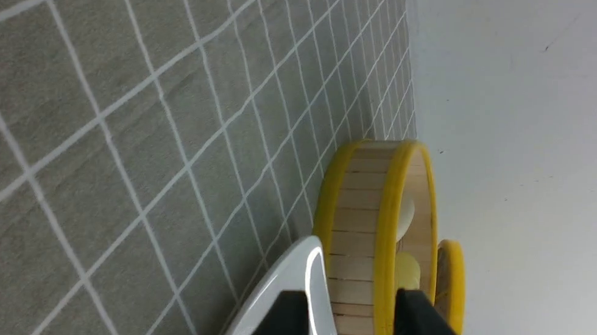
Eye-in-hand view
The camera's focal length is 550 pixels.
What depth would a depth sensor at the camera report for the spot at pixel column 406, row 86? Give it in inches.

30.7 in

Which object lies further away from the lens, the spot at pixel column 91, row 211 or the spot at pixel column 586, row 42?

the spot at pixel column 586, row 42

Please determine how far apart the spot at pixel column 91, row 211 and the spot at pixel column 586, row 89 are. Give it in inches.

27.1 in

The spot at pixel column 81, row 268 — depth? Give it in inches.

8.5 in

Which is nearest the camera out of the spot at pixel column 10, row 199 and the spot at pixel column 404, row 39?

the spot at pixel column 10, row 199

The spot at pixel column 586, row 89: less than 12 in from camera? Return a boolean.

false

Length of the straight line joining the spot at pixel column 406, row 86 and the spot at pixel column 10, row 199? Give it in inches.

25.8 in

What's the distance between the spot at pixel column 404, row 39 and the spot at pixel column 586, row 42? Give it in inches.

9.2 in

